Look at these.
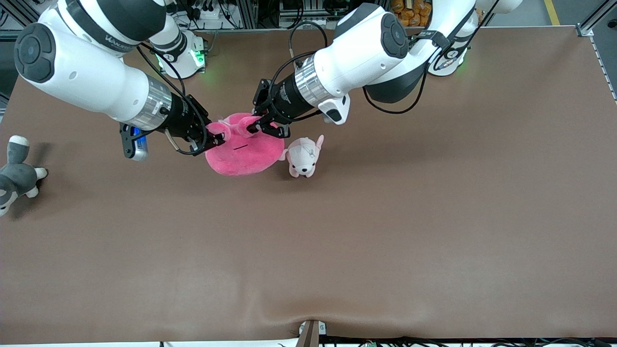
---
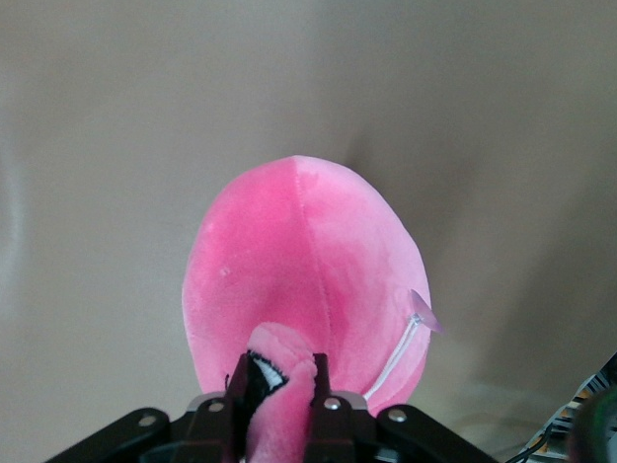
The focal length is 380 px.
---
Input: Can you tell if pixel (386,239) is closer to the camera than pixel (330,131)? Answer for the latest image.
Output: Yes.
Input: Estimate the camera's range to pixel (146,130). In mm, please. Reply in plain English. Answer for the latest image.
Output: 516 mm.
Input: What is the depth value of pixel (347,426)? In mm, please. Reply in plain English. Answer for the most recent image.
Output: Roughly 105 mm from the viewpoint.
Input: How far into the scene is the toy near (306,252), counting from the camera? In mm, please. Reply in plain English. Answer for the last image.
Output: It's about 177 mm away.
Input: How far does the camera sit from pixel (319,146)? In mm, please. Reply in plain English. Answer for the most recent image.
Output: Around 536 mm.
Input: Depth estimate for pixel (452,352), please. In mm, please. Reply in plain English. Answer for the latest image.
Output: About 736 mm.
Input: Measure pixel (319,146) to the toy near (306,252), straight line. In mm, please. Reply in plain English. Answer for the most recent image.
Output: 382 mm
